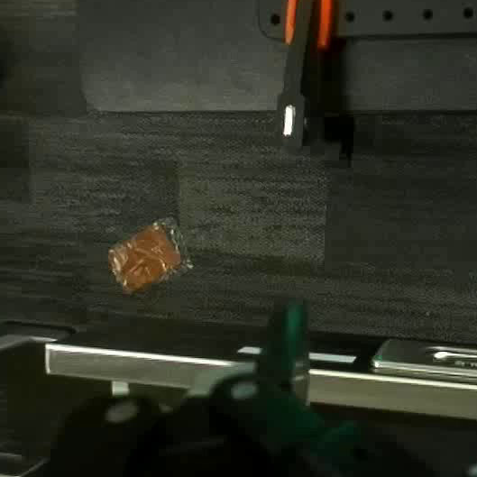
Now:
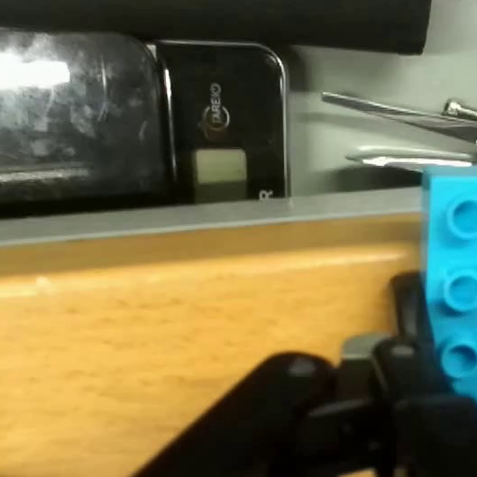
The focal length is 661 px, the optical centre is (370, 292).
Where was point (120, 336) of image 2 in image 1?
out of view
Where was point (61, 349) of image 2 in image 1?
out of view
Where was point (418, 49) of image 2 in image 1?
out of view
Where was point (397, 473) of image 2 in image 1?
on the gripper
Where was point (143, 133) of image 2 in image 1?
out of view
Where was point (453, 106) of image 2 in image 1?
out of view
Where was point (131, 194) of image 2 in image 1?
out of view
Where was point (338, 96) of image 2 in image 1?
out of view
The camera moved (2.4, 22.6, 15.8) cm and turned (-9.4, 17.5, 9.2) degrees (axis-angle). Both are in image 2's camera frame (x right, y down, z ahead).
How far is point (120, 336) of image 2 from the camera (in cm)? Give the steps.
Match in image 1: out of view, so can't triangulate
Depth ≈ 16.8 cm
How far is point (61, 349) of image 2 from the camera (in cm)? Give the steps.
Match in image 1: out of view, so can't triangulate
Depth ≈ 16.7 cm
